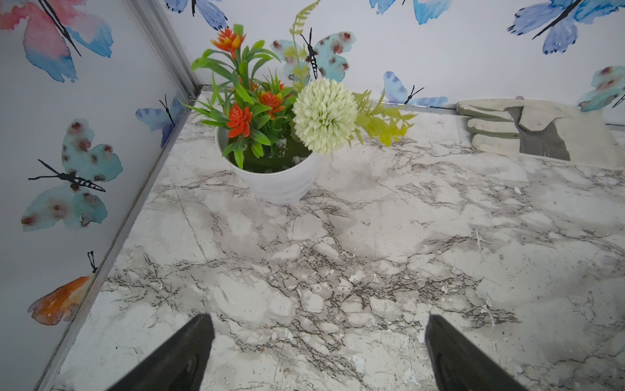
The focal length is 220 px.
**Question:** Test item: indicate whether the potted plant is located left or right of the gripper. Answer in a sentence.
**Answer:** Relative to the end effector, the potted plant falls on the left.

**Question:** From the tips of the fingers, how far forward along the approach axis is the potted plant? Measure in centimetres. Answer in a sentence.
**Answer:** The potted plant lies ahead of the gripper tips, along the gripper axis, by 18.3 centimetres.

